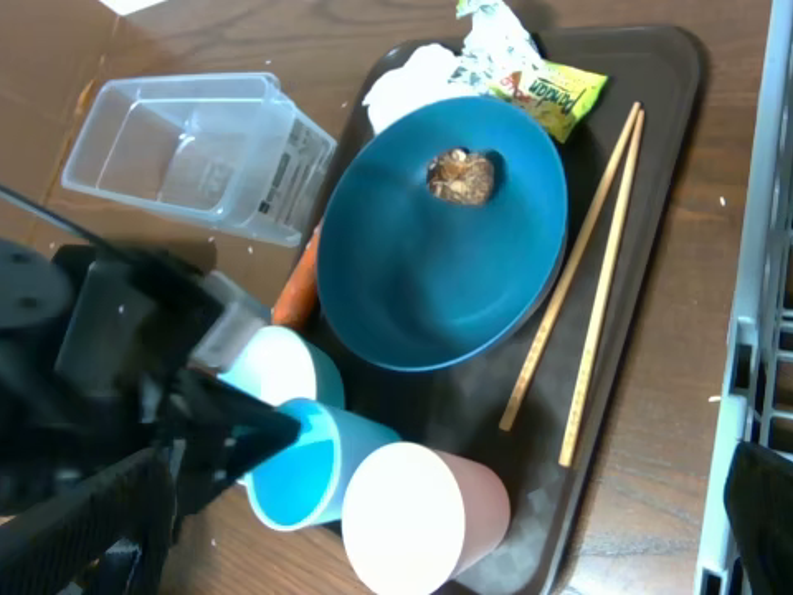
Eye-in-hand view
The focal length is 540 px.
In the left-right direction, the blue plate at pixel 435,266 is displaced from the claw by 17 millimetres to the left.
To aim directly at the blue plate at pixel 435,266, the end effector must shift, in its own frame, down.
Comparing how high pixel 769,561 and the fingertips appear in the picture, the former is lower.
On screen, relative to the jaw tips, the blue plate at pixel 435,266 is higher.
